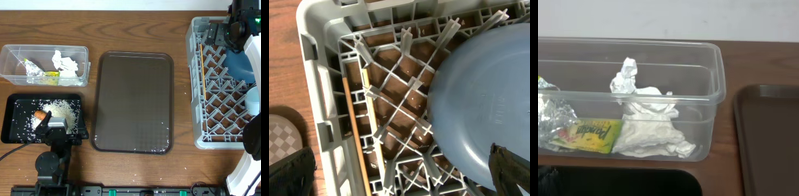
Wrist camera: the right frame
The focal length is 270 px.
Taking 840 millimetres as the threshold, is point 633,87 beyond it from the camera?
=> No.
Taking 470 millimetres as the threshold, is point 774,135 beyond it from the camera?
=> No.
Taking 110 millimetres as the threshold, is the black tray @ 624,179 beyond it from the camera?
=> Yes.
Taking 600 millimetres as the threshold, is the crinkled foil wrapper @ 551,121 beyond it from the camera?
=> No.
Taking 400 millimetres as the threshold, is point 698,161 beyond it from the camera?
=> No.
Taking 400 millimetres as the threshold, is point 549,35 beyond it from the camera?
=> Yes.
